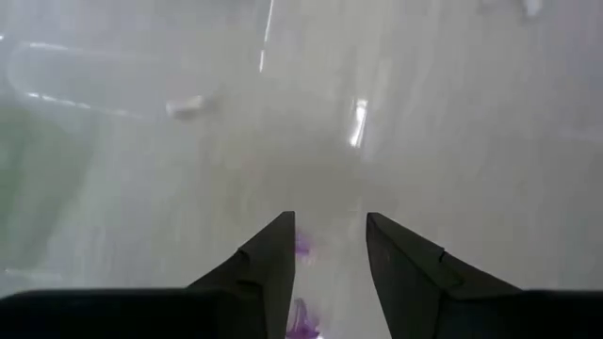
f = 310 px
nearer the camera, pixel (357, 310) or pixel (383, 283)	pixel (383, 283)
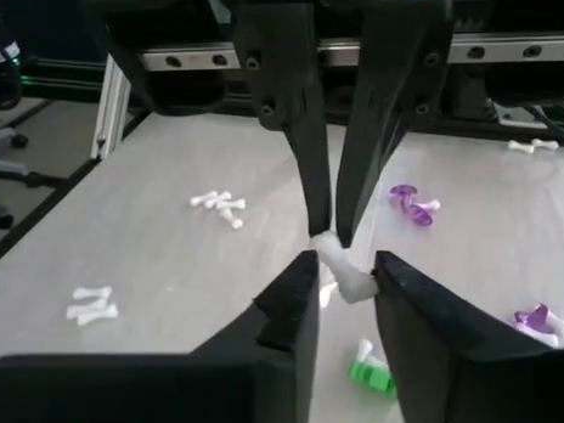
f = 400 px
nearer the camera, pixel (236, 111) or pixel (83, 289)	pixel (83, 289)
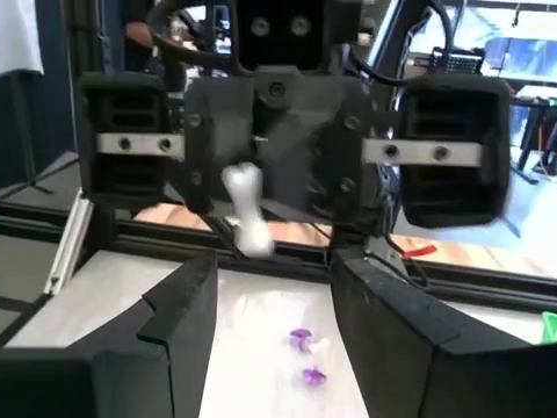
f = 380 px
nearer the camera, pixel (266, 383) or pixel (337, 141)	pixel (337, 141)
